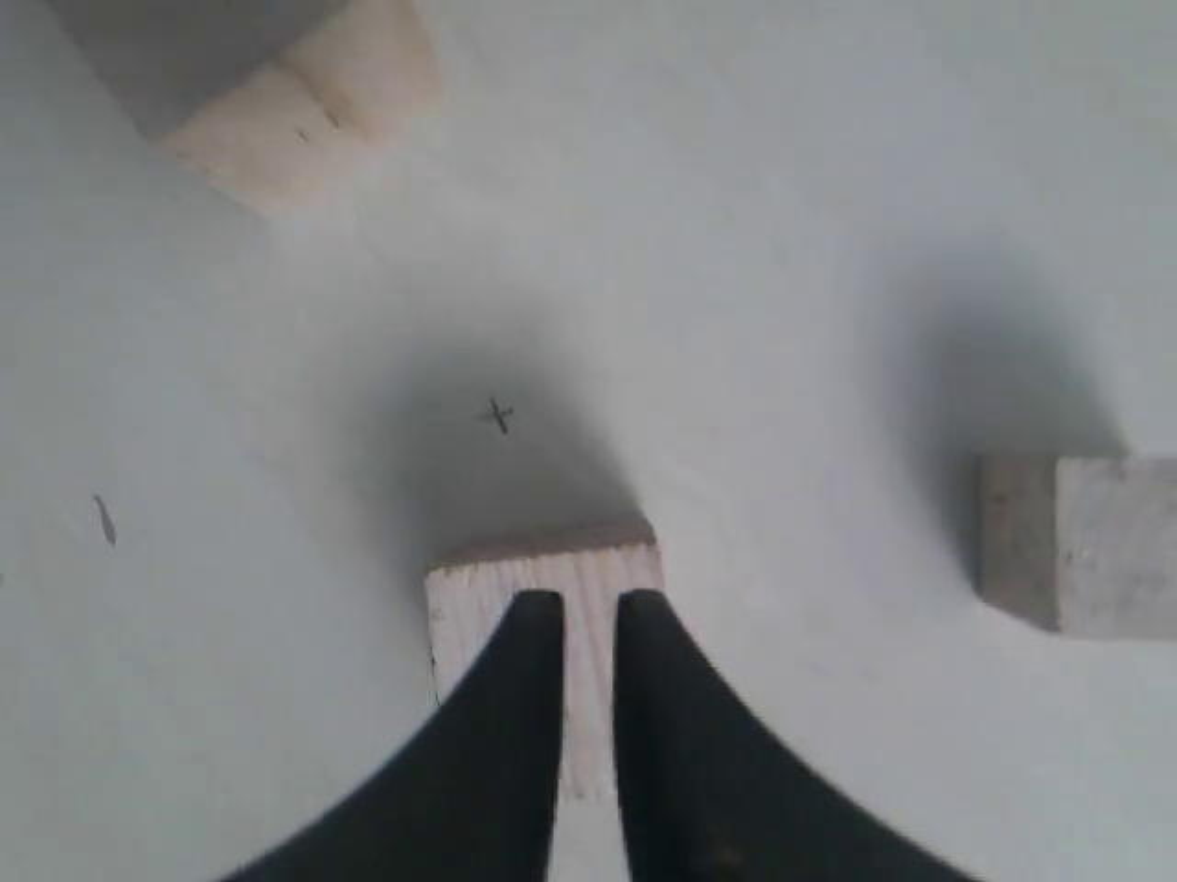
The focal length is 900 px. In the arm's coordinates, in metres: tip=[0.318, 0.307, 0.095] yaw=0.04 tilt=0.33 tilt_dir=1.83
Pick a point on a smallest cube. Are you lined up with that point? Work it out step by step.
Smallest cube: at (1076, 542)
Where the gripper would land: (602, 548)
Offset right in the image ~ 0.098 m
Offset up in the image ~ 0.003 m
Image right, in the arm's axes = (cos(yaw), sin(yaw)) = (cos(0.04), sin(0.04)) = (0.999, 0.040)
Image up, in the arm's axes = (-sin(yaw), cos(yaw)) = (-0.040, 0.999)
Move = offset right * image right + offset up * image up = 0.098 * (0.999, 0.040) + 0.003 * (-0.040, 0.999) = (0.098, 0.007) m
Target = tip + move = (0.318, 0.307) + (0.098, 0.007) = (0.416, 0.314) m
Length of the move = sqrt(0.098**2 + 0.007**2) = 0.098 m
Lined up (within 0.02 m)? 0.098 >= 0.02, so no
